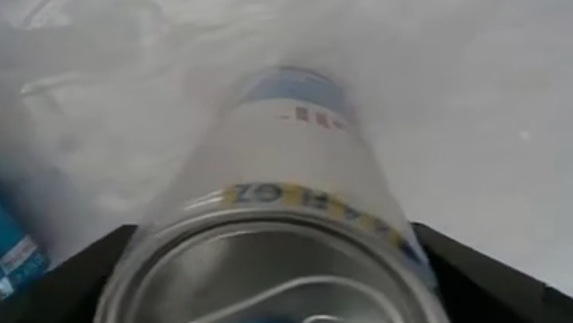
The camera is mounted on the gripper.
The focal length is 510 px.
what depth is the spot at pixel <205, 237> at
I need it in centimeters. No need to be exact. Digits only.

7

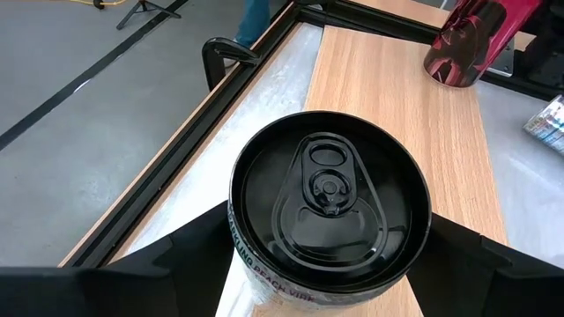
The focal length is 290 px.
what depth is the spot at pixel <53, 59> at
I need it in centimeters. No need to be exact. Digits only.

160

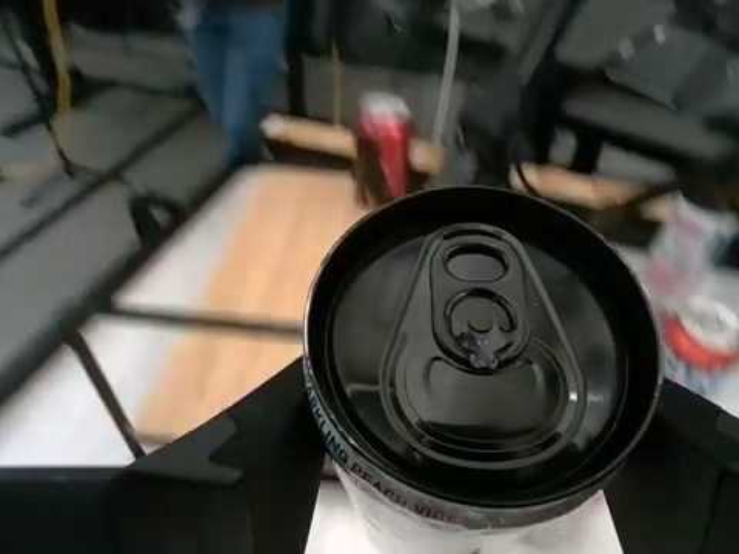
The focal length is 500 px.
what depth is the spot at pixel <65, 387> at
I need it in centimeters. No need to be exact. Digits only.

46

